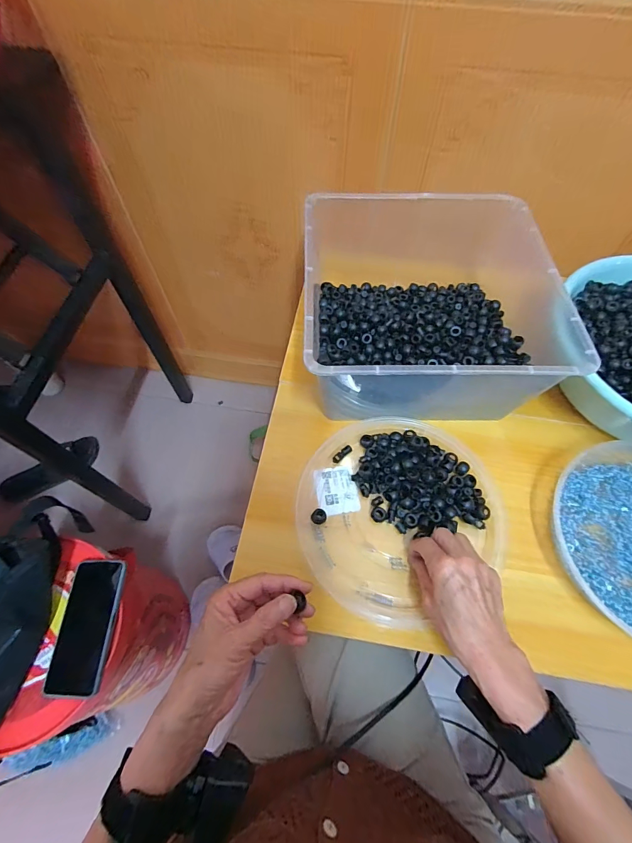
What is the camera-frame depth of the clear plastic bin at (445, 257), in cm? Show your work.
Edge pixels: (303, 354), (598, 356)
Physical size across the view ≈ 39.8 cm
Size in pixels = √((598 − 303)² + (356 − 354)²) = 295 px
Focal length ≈ 370 px
Distance from the camera = focal length × physical size / size in pixels = 370 × 39.8 / 295 = 49.9 cm
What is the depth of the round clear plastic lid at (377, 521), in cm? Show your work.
Edge pixels: (399, 419), (399, 630)
Physical size across the view ≈ 24.6 cm
Size in pixels = 630 − 419 = 211 px
Distance from the camera = focal length × physical size / size in pixels = 370 × 24.6 / 211 = 43.1 cm
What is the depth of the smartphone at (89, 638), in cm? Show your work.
Edge pixels: (106, 560), (67, 698)
Physical size across the view ≈ 19.9 cm
Size in pixels = √((106 − 67)² + (698 − 560)²) = 143 px
Distance from the camera = focal length × physical size / size in pixels = 370 × 19.9 / 143 = 51.5 cm
